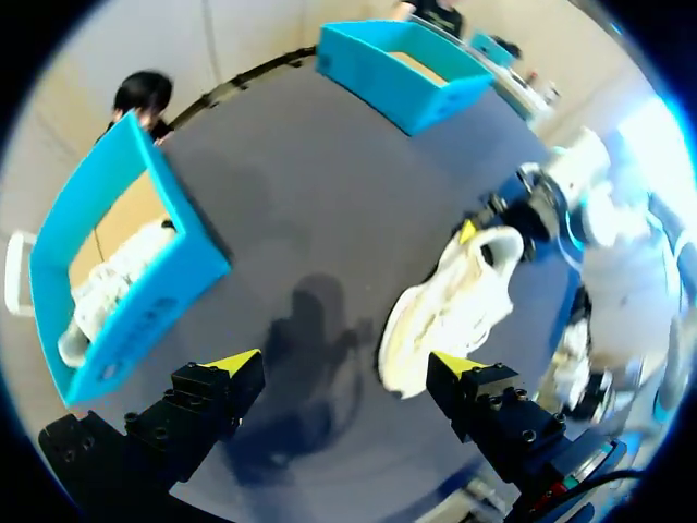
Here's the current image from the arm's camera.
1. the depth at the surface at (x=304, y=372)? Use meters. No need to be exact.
0.29 m
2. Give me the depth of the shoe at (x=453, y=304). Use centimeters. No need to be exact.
25 cm
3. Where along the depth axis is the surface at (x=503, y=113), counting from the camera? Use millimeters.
539 mm
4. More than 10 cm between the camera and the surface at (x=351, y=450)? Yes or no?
yes
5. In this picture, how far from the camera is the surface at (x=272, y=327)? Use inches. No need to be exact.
12 in
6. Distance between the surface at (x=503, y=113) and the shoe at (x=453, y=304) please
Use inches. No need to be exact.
31 in
